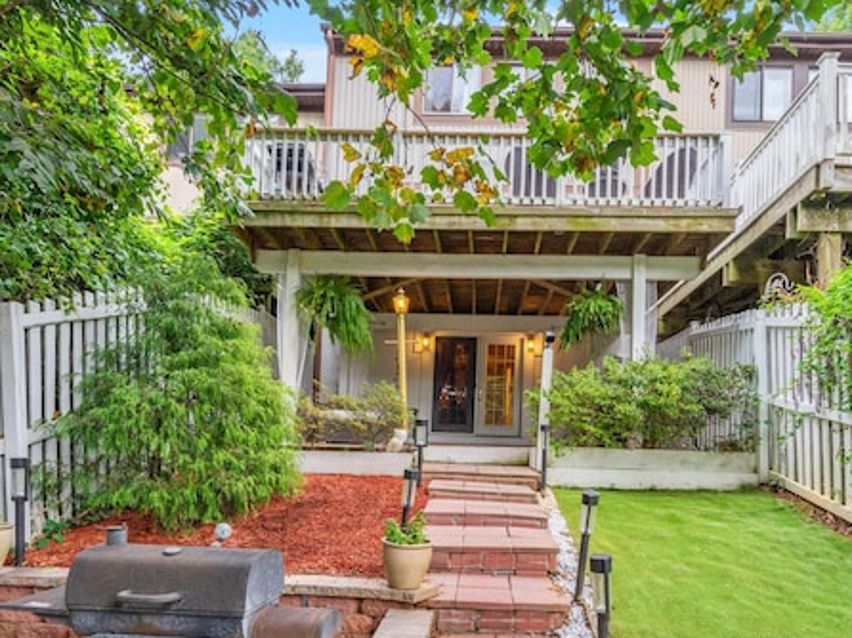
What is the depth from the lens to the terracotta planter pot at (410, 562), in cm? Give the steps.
Edge pixels: (408, 544), (408, 591)
Actual size across the line of sight ~ 24.9 cm
Apparent size = 591 - 544 = 47 px
Focal length ~ 640 px
Distance = focal length * actual size / apparent size = 640 * 24.9 / 47 = 339.1 cm
